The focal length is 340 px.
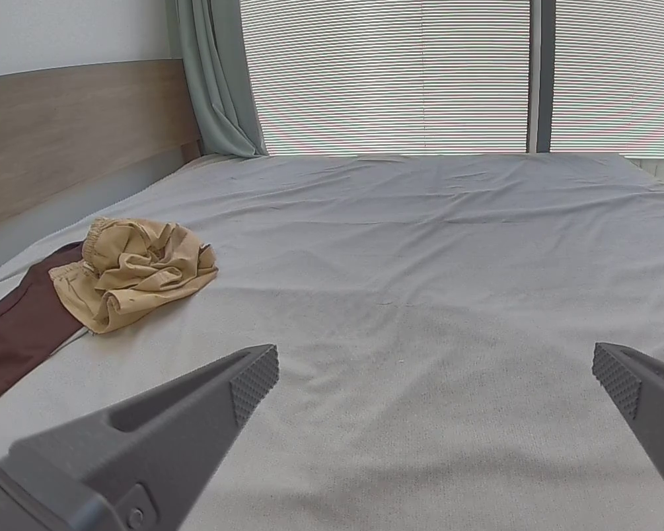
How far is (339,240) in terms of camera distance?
779mm

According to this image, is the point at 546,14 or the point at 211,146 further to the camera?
the point at 211,146

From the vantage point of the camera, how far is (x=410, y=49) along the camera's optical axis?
1240 millimetres

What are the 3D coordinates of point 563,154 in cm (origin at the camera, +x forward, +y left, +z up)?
(113.0, -94.0, 42.7)

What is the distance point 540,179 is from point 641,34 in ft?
2.933

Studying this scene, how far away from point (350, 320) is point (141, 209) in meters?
0.868

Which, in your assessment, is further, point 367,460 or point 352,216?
point 352,216

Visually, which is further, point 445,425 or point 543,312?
point 543,312

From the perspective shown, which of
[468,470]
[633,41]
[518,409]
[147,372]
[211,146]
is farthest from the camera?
[211,146]

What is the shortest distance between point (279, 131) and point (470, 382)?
1465 mm

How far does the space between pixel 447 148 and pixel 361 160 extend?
1.385 ft

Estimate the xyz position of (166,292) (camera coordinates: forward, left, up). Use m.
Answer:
(0.631, 0.300, -0.057)

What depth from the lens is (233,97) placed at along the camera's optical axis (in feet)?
4.752

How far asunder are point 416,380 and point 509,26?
4.769 feet

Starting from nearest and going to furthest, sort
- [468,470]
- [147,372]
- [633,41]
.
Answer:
[468,470] → [147,372] → [633,41]

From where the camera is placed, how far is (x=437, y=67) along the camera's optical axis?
1254mm

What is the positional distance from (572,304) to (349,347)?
13.78 inches

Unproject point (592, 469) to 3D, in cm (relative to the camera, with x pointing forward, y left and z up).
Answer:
(26.1, -23.3, -22.2)

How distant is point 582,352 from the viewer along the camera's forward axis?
0.378 m

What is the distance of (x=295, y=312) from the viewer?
0.588m

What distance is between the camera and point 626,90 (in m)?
0.944

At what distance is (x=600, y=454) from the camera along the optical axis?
0.270m

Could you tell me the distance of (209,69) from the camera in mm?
1357
